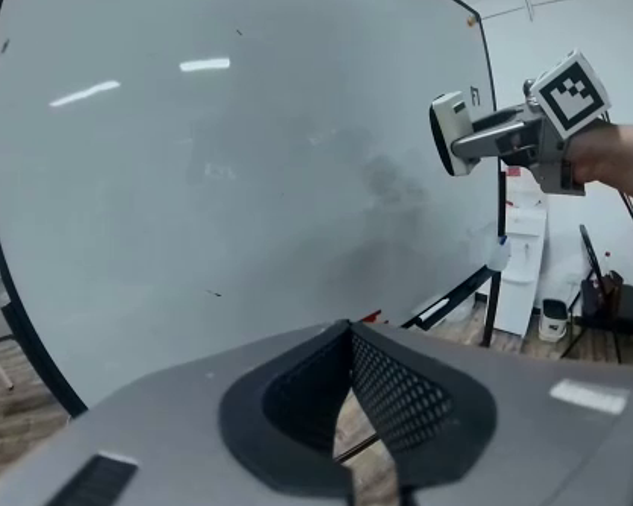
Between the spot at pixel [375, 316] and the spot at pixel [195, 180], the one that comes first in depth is the spot at pixel [195, 180].
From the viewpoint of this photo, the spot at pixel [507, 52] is 812 millimetres away.
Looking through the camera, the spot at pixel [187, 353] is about 347 millimetres away.
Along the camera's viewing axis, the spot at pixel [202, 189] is 293 millimetres out.
